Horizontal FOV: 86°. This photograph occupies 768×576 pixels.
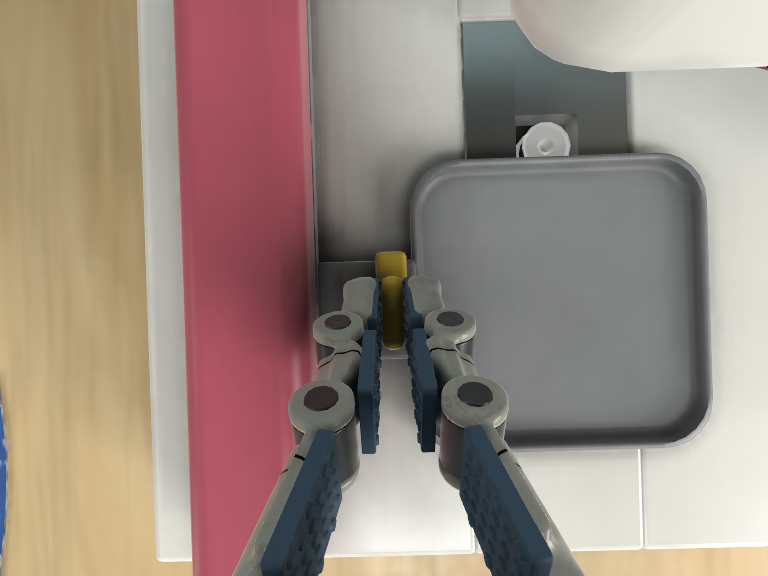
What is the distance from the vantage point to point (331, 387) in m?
0.096

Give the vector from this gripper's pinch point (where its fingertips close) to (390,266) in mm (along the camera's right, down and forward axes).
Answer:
(-1, -22, 21)

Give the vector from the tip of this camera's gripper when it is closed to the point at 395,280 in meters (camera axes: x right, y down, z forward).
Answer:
(0.001, -0.016, 0.006)

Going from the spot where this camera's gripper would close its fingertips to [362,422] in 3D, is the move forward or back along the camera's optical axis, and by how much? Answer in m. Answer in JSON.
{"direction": "back", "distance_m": 0.038}

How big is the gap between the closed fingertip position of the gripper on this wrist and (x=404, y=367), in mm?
48

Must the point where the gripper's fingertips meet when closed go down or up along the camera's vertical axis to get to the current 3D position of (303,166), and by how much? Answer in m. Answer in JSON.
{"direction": "up", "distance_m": 0.057}

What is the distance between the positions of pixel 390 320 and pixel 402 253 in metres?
0.030

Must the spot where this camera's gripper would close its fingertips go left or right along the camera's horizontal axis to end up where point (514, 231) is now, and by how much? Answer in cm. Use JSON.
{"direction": "right", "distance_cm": 5.3}

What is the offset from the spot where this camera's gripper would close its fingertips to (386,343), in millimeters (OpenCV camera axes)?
(-2, 6, 6)

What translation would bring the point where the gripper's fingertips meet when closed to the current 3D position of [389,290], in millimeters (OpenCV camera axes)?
(-1, -13, 5)

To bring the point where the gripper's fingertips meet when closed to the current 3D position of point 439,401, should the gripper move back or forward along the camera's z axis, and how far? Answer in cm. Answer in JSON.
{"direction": "back", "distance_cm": 2.9}

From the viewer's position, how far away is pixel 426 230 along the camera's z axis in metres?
0.178

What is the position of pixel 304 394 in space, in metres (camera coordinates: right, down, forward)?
(-0.018, 0.024, 0.095)

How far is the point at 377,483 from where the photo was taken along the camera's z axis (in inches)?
7.20

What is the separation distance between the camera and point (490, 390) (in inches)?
3.67

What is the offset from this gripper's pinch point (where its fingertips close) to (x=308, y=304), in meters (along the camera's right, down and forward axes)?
(-0.030, -0.008, 0.010)

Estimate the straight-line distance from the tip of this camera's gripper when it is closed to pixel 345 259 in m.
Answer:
0.055

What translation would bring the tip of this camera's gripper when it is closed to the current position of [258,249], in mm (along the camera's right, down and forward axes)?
(-46, -27, 2)
